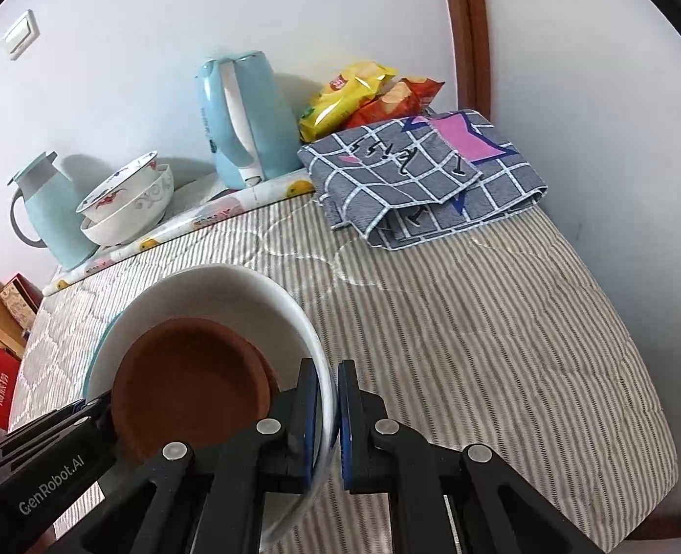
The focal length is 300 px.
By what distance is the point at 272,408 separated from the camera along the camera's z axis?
8.5 centimetres

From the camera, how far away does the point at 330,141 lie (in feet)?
1.177

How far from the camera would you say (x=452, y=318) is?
9.78 inches

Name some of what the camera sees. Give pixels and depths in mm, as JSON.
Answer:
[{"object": "brown dish", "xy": [189, 388], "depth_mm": 110}]

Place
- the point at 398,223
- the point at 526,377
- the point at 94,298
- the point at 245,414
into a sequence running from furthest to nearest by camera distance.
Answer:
the point at 94,298 → the point at 398,223 → the point at 526,377 → the point at 245,414

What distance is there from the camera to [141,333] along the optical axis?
122 mm

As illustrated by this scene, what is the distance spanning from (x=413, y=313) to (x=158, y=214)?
0.412 m

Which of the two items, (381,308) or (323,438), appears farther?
(381,308)

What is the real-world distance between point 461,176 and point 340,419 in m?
0.320

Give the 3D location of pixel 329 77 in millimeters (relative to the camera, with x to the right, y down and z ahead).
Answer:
(-15, -365, 462)

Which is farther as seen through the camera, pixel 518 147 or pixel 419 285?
pixel 518 147

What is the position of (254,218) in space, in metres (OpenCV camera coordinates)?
(-0.116, -0.081, 0.391)

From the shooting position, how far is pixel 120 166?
0.460 m

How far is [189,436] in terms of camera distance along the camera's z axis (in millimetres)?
98

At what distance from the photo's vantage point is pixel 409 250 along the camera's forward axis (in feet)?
1.003

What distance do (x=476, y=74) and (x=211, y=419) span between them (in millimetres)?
659

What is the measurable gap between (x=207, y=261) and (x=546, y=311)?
0.386 meters

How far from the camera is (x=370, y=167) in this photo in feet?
1.102
